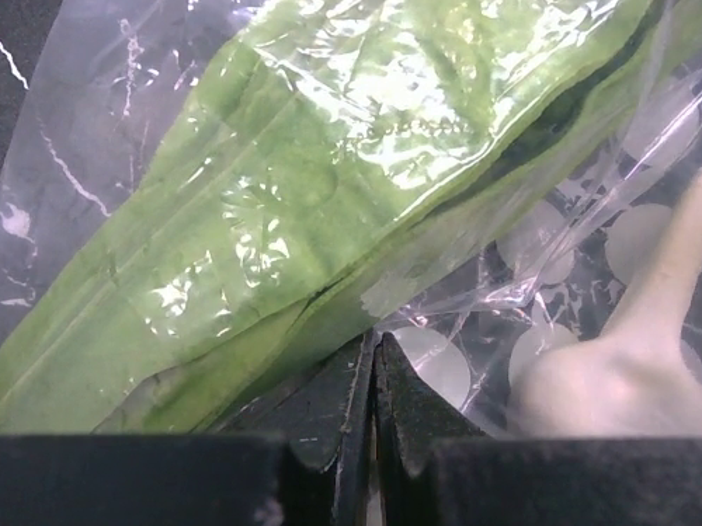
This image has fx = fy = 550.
[INFO] distant one of the spot at pixel (628,324), the spot at pixel (567,55): spot at pixel (628,324)
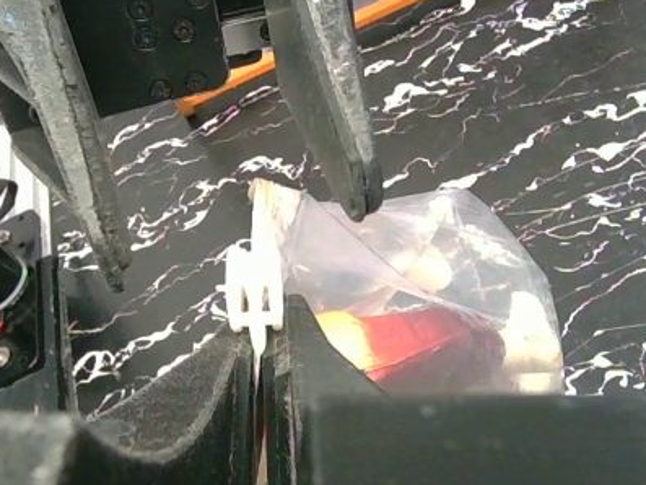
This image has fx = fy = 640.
[INFO] distant one of the spot at pixel (132,65), the spot at pixel (625,109): spot at pixel (625,109)
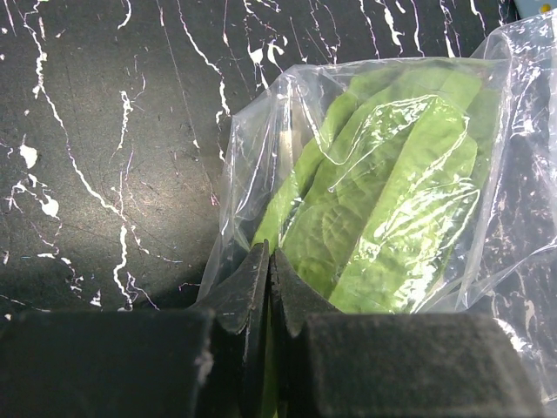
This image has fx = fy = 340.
[INFO] distant one of the spot at pixel (432,27), the spot at pixel (23,276): spot at pixel (432,27)
